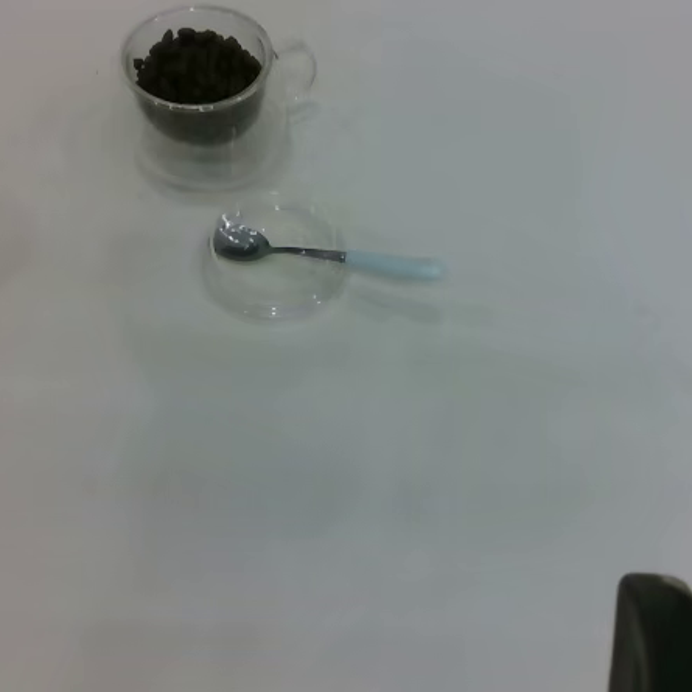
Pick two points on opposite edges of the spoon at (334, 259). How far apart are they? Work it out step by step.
Physical size ≈ 13.7 cm
Endpoints: (212, 237), (438, 279)
Size in the image = √((438 - 212)² + (279 - 237)²) = 230 px
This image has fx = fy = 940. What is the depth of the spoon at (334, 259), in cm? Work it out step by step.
Depth = focal length × physical size / size in the image = 940 × 13.7 / 230 = 56.0 cm
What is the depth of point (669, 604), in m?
0.112
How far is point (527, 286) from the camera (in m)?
0.562
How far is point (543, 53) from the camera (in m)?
0.662
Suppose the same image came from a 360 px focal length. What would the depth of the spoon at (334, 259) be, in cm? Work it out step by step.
Depth = focal length × physical size / size in the image = 360 × 13.7 / 230 = 21.4 cm
